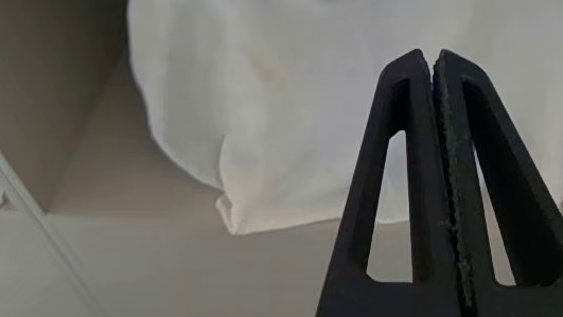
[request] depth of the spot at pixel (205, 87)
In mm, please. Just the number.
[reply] 758
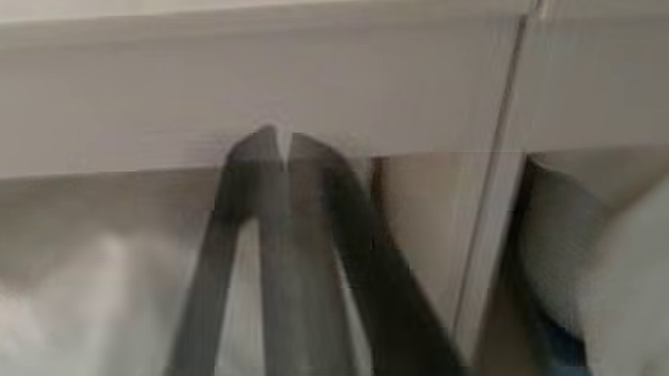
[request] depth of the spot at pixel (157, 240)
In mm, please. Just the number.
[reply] 644
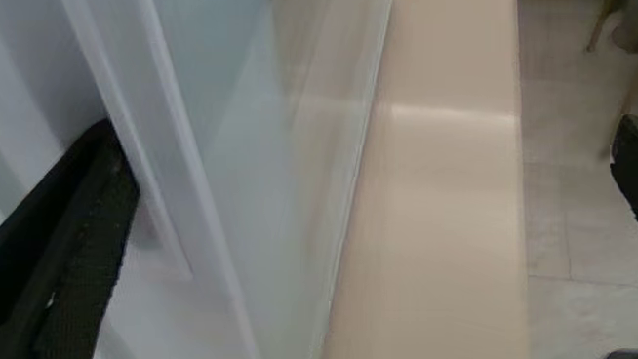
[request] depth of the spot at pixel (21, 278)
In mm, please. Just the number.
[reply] 92
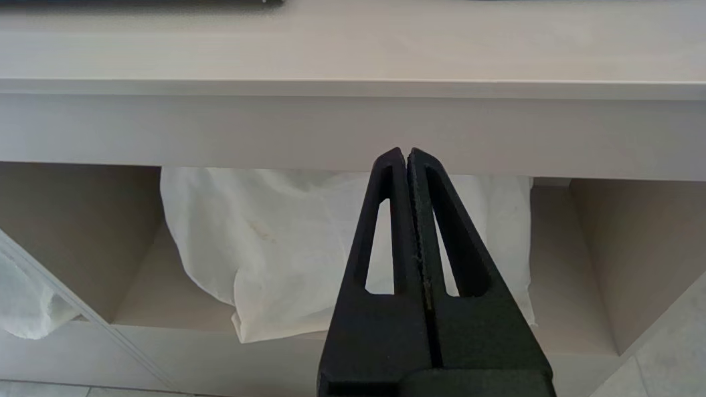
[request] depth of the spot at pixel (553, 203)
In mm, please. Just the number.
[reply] 812
